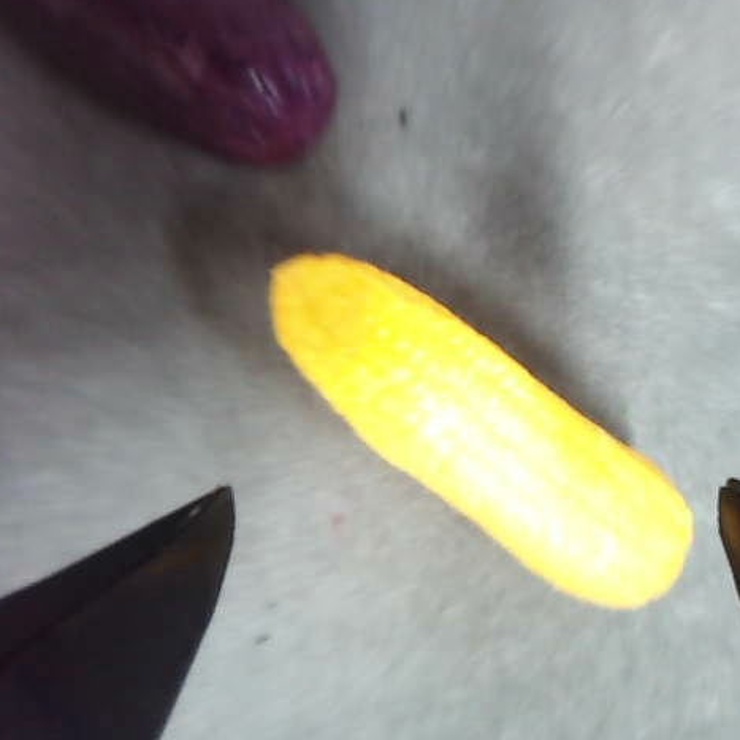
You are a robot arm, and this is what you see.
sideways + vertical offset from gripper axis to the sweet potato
left 5.6 centimeters; up 7.7 centimeters
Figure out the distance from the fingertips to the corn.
3.6 centimeters
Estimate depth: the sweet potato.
14.5 centimeters
